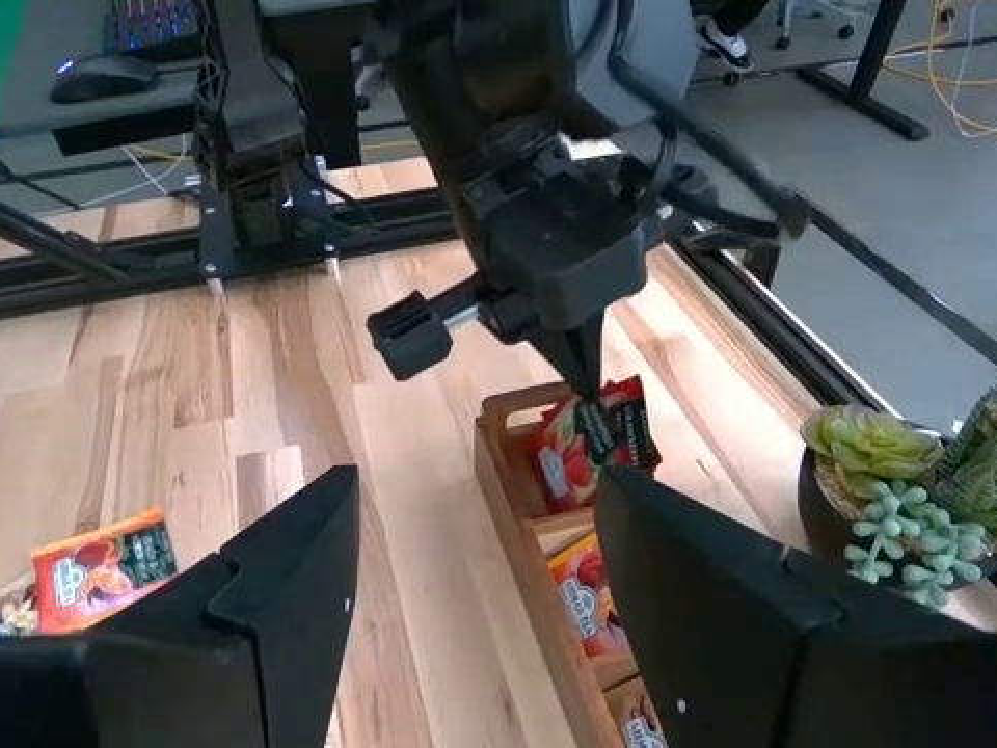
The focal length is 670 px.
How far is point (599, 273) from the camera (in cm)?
26.4
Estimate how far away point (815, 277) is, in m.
2.04
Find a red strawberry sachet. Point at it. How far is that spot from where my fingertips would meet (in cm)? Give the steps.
Where the fingertips would meet: at (492, 487), depth ~ 10.9 cm
Red strawberry sachet: at (590, 435), depth ~ 36.9 cm
Ahead = object depth - fingertip depth = 36.9 - 10.9 = 26.0 cm
Right of the fingertips ~ 7.9 cm
Down from the fingertips ~ 1.6 cm
Distance = sqrt(ahead**2 + right**2 + down**2) = sqrt(26.0**2 + 7.9**2 + 1.6**2) = 27.2 cm
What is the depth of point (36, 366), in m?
0.54
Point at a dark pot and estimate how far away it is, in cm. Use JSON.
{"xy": [825, 526], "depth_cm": 35.2}
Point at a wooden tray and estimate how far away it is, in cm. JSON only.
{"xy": [534, 532], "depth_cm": 35.4}
